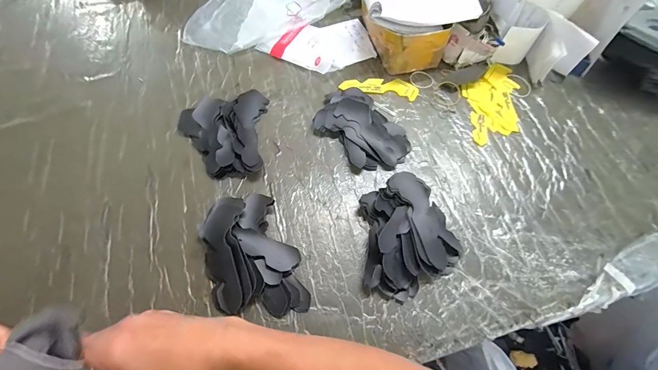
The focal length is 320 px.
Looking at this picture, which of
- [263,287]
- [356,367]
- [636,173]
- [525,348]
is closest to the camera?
[356,367]

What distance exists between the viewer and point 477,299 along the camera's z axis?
0.439 metres

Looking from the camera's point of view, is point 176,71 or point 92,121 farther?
point 176,71

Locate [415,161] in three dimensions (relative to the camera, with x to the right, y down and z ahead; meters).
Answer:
(0.147, -0.040, 0.544)

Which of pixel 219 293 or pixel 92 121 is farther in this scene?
pixel 92 121

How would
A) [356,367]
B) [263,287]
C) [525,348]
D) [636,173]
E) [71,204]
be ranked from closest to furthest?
[356,367]
[263,287]
[71,204]
[636,173]
[525,348]

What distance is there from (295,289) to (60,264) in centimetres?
32.6

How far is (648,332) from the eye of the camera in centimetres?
62.5

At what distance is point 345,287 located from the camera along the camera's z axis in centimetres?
44.4

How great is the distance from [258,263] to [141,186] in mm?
232

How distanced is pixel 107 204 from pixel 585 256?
0.710 metres

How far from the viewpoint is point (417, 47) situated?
0.583 meters

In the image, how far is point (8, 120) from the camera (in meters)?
0.541

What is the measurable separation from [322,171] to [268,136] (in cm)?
11.8

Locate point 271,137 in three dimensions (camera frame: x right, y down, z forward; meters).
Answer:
(-0.101, -0.083, 0.560)

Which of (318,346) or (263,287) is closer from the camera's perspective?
(318,346)

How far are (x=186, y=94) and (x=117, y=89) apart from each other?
128mm

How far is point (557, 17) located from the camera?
56.2 centimetres

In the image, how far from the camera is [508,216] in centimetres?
49.6

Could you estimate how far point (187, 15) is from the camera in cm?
68.3

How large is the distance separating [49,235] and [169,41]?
42.3cm

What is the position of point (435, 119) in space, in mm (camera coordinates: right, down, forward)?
(194, -120, 588)

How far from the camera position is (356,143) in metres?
0.547
